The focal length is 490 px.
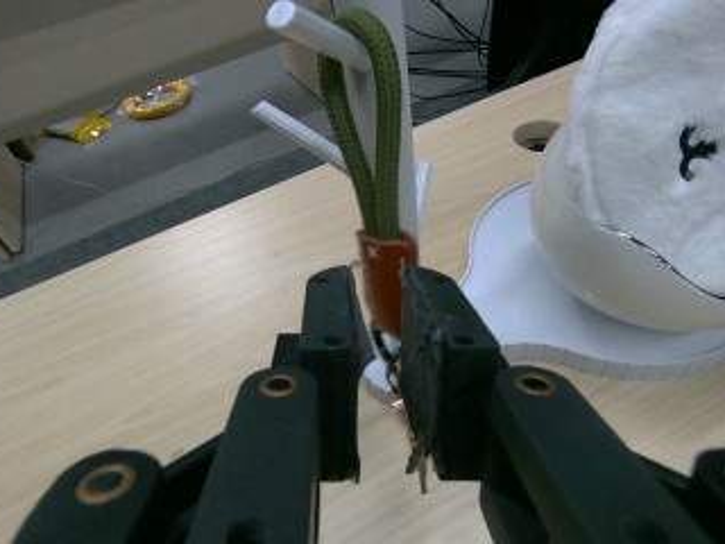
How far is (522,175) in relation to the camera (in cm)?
40.8

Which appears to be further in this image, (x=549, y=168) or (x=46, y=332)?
(x=46, y=332)

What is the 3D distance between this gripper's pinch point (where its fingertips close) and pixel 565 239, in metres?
0.177

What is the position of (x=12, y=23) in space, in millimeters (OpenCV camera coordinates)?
(-882, -625, 1185)

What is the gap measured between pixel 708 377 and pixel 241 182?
1.481 m

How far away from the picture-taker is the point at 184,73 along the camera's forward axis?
4.721 feet

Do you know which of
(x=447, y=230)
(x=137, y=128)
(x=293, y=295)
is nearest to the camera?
(x=293, y=295)

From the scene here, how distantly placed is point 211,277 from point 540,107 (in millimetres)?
342

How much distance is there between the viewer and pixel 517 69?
4.663 ft

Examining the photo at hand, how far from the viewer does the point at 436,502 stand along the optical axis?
239mm

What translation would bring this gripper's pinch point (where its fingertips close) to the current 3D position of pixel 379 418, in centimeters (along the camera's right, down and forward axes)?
(0.5, 7.3, 15.8)

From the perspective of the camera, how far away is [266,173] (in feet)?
5.273

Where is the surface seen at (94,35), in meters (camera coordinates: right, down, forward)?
(-0.720, -0.635, 1.274)

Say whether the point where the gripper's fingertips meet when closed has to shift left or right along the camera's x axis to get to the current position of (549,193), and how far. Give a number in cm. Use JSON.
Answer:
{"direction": "right", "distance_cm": 9.4}

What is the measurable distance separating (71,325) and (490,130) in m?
0.387

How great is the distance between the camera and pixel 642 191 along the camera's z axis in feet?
0.752

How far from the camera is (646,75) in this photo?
0.217 m

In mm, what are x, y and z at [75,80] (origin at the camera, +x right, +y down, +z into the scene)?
(-792, -529, 1312)

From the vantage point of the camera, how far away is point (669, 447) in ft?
0.811

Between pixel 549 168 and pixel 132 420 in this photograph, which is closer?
pixel 549 168

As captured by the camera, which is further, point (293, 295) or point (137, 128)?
point (137, 128)

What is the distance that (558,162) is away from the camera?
252 millimetres

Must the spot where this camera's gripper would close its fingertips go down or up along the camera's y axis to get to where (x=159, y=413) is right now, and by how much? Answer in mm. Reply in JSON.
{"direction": "down", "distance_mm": 77}

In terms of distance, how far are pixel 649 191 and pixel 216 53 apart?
57.80 inches

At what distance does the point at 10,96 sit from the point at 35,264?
47.4 centimetres

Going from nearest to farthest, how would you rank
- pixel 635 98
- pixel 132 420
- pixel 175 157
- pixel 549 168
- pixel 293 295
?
pixel 635 98 → pixel 549 168 → pixel 132 420 → pixel 293 295 → pixel 175 157

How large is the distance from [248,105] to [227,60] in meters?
0.490
